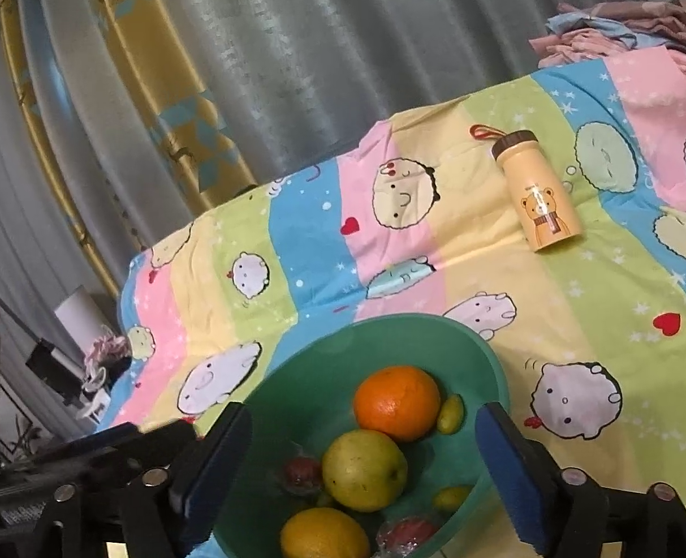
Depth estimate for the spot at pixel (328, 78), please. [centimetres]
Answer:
79.7
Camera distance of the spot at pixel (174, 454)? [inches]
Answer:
4.8
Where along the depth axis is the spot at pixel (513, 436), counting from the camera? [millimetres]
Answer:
82
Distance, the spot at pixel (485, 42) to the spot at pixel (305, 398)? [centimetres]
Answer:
93.7
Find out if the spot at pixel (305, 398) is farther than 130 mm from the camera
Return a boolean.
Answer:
true
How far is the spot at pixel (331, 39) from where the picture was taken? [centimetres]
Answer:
74.0
